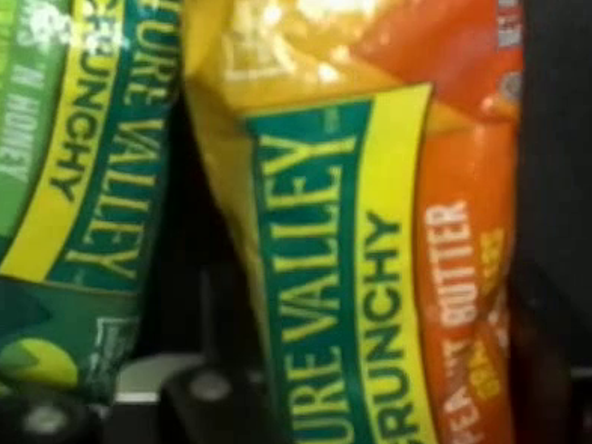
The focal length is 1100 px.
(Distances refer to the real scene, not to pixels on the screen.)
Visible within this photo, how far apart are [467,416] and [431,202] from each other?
0.097 feet

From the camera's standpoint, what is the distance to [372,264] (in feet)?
0.457

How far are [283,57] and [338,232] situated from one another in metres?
0.023

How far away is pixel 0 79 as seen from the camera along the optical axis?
17.1cm

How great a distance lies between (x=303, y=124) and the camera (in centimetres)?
13.3

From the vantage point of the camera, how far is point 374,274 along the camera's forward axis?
0.458ft

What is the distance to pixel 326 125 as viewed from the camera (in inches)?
5.26

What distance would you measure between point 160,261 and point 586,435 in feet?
0.291

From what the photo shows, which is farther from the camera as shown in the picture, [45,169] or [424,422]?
[45,169]

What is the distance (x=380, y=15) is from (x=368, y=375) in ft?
0.149

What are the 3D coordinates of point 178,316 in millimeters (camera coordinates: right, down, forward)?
(-22, 17, 202)

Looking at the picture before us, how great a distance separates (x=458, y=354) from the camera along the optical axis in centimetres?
14.5

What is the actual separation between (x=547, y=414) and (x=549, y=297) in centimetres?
1.9

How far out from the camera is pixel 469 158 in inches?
5.46

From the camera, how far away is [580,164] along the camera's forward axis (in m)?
0.210

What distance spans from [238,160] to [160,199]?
0.047 m

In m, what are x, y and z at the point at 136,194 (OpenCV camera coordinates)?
(-0.026, -0.004, 0.178)

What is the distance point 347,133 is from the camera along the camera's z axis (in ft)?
0.440

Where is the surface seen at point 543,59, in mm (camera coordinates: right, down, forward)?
(44, -29, 204)
